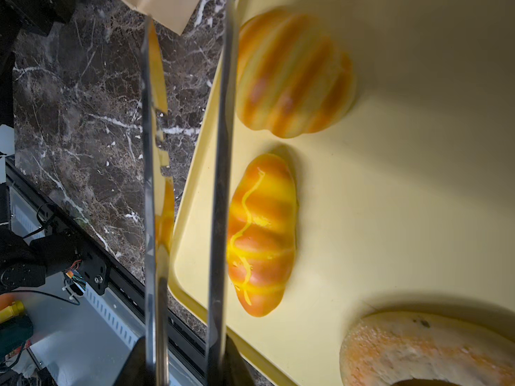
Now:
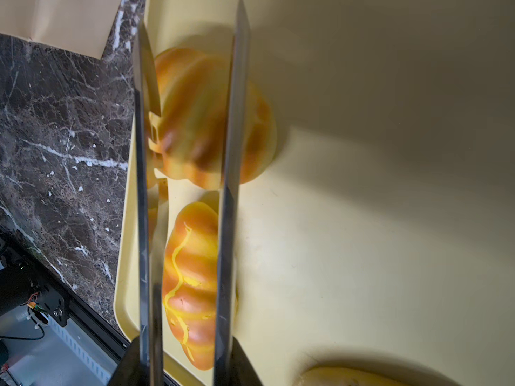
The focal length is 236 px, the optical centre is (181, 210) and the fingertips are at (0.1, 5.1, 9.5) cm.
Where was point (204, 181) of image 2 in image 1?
[284, 127]
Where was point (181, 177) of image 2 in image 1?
[261, 126]
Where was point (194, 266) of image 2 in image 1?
[264, 207]
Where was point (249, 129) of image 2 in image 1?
[335, 76]
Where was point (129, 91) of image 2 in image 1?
[205, 62]
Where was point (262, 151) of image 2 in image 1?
[343, 98]
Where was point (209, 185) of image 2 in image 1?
[288, 132]
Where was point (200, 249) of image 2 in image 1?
[272, 192]
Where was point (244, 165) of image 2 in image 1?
[323, 113]
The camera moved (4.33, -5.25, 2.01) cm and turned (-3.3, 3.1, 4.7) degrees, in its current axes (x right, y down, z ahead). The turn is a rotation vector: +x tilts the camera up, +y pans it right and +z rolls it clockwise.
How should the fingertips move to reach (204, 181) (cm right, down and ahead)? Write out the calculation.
In image 1: (284, 127)
Lens distortion: small
Corrected for the turn = (284, 127) rotated by (3.3, -3.1, -4.7) degrees = (264, 106)
Parallax in y = 106 - 181 = -75 px
Pixels from centre = 106 - 210 = -104 px
Depth = (focal length * move down - pixels from centre * move ahead) / parallax = (236 * (-5.25) - (-104) * 2.01) / (-75) = (-1239 - (-209.04)) / (-75) = -1029.96 / (-75) = 13.7 cm
Right of the camera ≈ 1.3 cm
Down from the camera ≈ -1.5 cm
Offset = (right, down, depth) - fingertips = (1.3, -1.5, 13.7) - (0.1, 5.1, 9.5) = (1.2, -6.6, 4.2) cm
Is that point where the fingertips would close? no
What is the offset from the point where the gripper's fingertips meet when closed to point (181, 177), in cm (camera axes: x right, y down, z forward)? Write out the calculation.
In image 1: (261, 126)
Lens distortion: small
Corrected for the turn = (261, 126) rotated by (3.3, -3.1, -4.7) degrees = (241, 106)
Parallax in y = 106 - 177 = -71 px
Pixels from centre = 106 - 210 = -104 px
Depth = (focal length * move down - pixels from centre * move ahead) / parallax = (236 * (-5.25) - (-104) * 2.01) / (-71) = (-1239 - (-209.04)) / (-71) = -1029.96 / (-71) = 14.5 cm
Right of the camera = (x - centre x) * depth / focal length = (181 - 181) * 14.5 / 236 = 0.0 cm
Down from the camera = (y - centre y) * depth / focal length = (177 - 210) * 14.5 / 236 = -2.0 cm
Offset = (right, down, depth) - fingertips = (0.0, -2.0, 14.5) - (0.1, 5.1, 9.5) = (-0.1, -7.1, 5.0) cm
Is that point where the fingertips would close? no
